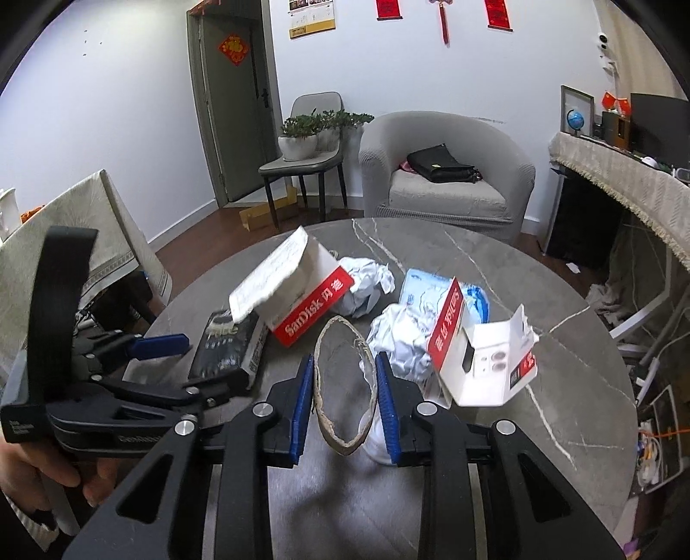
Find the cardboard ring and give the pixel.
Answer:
(343,390)

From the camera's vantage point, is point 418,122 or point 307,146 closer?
point 418,122

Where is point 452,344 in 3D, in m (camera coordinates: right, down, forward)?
(0.062, 0.031, 0.142)

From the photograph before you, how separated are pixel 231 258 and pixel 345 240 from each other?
153 millimetres

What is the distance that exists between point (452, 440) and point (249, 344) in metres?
0.16

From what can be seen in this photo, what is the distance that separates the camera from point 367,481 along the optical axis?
12.1 cm

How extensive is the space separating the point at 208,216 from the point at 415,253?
7.506 ft

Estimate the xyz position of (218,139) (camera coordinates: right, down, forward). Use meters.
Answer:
(-1.135, -1.363, 1.908)

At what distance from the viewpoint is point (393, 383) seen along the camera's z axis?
9.7 cm

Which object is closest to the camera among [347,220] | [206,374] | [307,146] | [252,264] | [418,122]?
[206,374]

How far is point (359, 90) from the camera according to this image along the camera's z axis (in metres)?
1.24

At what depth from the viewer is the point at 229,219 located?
75.99 inches

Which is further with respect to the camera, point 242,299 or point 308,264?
point 308,264

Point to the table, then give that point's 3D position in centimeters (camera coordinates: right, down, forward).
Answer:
(495, 258), at (18.1, -3.8, 27.9)

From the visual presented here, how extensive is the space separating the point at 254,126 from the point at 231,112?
0.34 m

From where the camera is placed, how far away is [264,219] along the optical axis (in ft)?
5.43

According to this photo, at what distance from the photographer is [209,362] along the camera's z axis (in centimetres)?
17.2

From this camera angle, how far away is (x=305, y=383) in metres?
0.10

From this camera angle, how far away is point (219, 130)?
6.163ft
